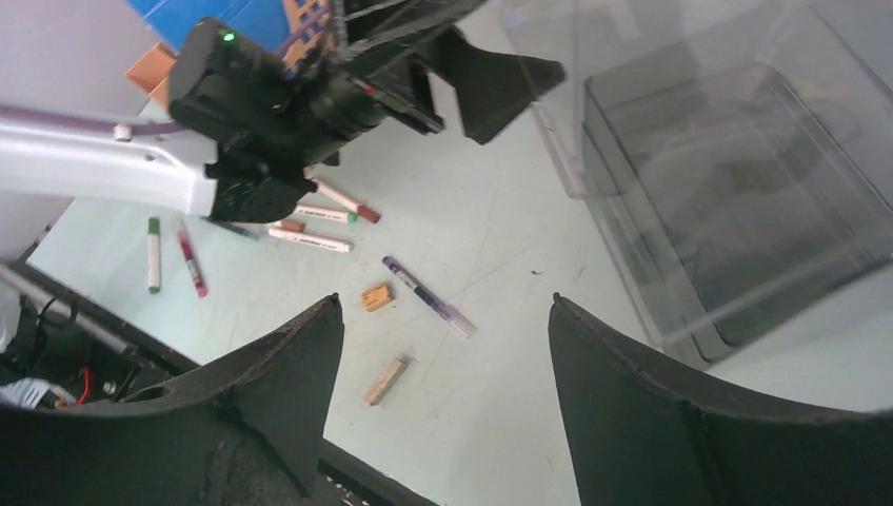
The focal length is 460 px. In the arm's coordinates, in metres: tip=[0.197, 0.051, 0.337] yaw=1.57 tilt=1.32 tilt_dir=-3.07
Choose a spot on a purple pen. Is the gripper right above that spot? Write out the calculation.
Purple pen: pixel (444, 310)
Where the gripper would land: (530, 405)
Gap right in the image: about -0.086 m
Gap up in the image: about 0.101 m
Image right, in the arm's axes = (cos(yaw), sin(yaw)) = (cos(1.57), sin(1.57)) = (0.001, 1.000)
Image up, in the arm's axes = (-sin(yaw), cos(yaw)) = (-1.000, 0.001)
Move = gap right * image right + gap up * image up = -0.086 * (0.001, 1.000) + 0.101 * (-1.000, 0.001) = (-0.101, -0.086) m
Goal = tip + move = (0.197, 0.051) + (-0.101, -0.086) = (0.096, -0.035) m
Distance to move = sqrt((-0.101)^2 + (-0.086)^2) = 0.133 m
Lined up (within 0.02 m)? 0.133 >= 0.02, so no
